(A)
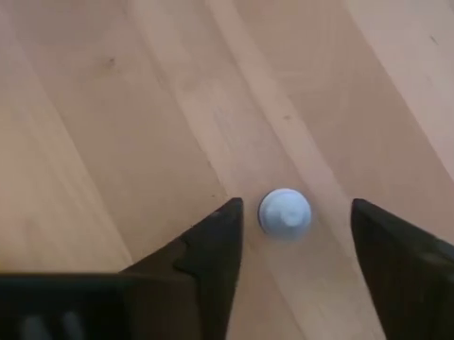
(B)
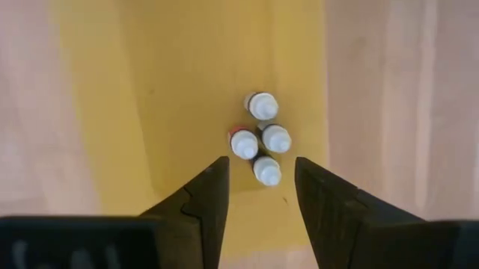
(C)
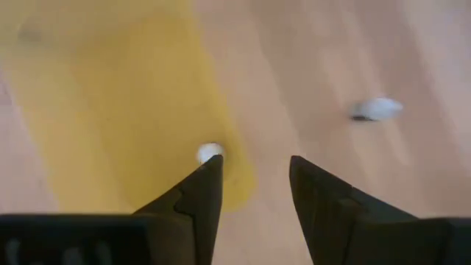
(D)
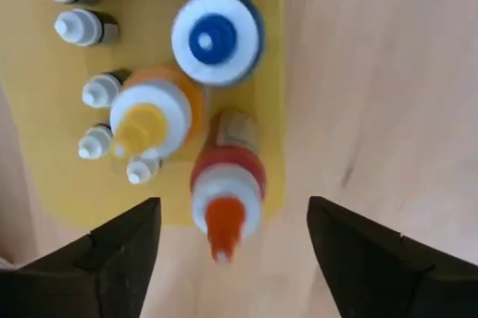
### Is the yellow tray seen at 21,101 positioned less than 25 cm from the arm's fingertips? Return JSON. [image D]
{"answer": true}

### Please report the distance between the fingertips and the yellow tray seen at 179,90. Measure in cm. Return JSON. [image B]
{"answer_cm": 10.7}

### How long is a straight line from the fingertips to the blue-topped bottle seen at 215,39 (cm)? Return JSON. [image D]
{"answer_cm": 5.9}

